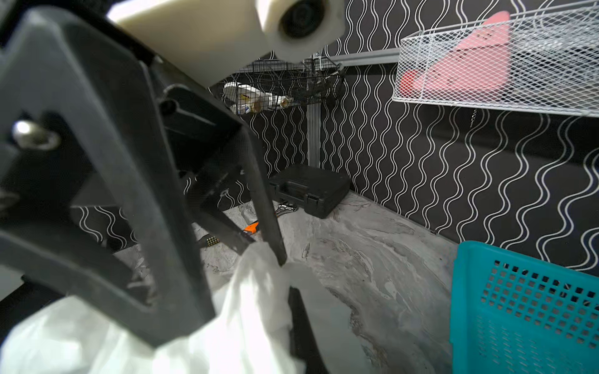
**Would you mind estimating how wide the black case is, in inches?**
approx. 9.8 inches

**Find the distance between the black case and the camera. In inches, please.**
approx. 25.3 inches

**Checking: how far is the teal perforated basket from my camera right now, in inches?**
approx. 13.6 inches

